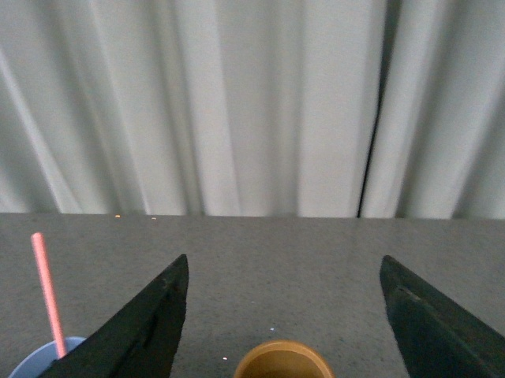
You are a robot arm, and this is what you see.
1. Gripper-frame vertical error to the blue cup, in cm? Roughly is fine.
22 centimetres down.
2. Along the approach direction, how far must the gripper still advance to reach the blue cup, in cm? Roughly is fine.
10 centimetres.
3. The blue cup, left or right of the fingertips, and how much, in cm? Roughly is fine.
21 centimetres to the left.
